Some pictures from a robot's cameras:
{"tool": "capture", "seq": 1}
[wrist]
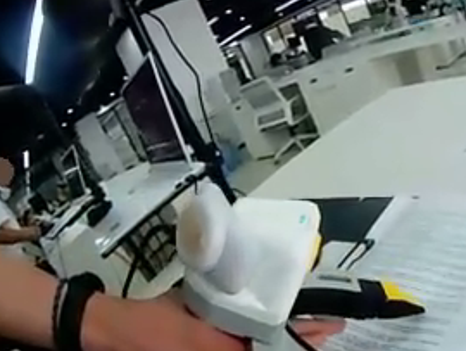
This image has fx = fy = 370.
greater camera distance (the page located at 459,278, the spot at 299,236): The page located at 459,278
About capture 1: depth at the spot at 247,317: 7.3 in
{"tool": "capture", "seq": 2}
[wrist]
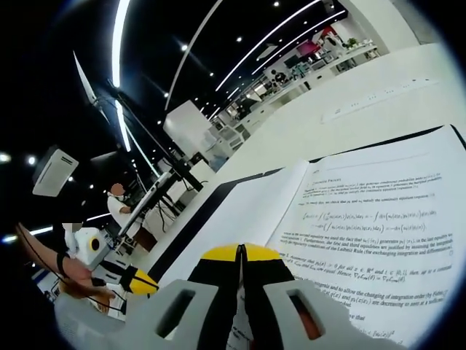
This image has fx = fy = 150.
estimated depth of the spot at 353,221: 3.2 in
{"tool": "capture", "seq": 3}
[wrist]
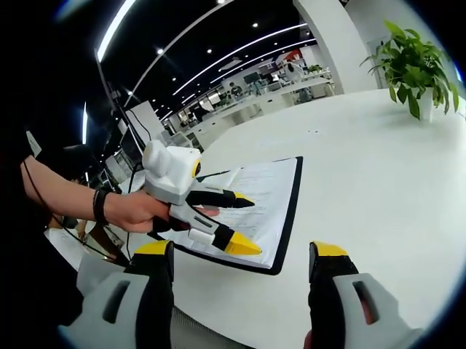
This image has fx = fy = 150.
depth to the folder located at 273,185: 13.9 in
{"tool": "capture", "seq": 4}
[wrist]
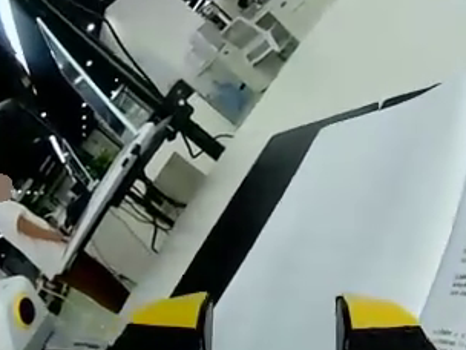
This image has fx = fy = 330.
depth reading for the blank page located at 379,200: 7.3 in
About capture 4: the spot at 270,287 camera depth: 8.7 in
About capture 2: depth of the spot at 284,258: 4.0 in
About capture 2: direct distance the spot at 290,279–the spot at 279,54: 258.1 in
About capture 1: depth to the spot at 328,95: 114.8 in
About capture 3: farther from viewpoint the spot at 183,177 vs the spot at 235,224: The spot at 235,224
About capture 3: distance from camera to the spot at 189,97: 197.8 in
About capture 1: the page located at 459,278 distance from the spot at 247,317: 8.5 in
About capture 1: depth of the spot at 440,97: 32.9 in
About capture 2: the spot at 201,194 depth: 19.7 in
